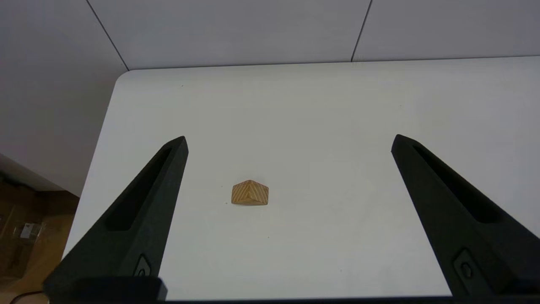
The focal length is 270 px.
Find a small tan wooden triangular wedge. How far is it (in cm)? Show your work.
Location: (249, 193)
Edge pixels: (231, 192), (268, 192)
Apparent span = 268 - 231 = 37 px
Real span: about 4.9 cm
Distance from the camera = focal length * real span / apparent span = 270 * 4.9 / 37 = 35.8 cm
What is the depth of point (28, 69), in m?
0.46
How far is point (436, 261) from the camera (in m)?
0.33
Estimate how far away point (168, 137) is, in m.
0.40
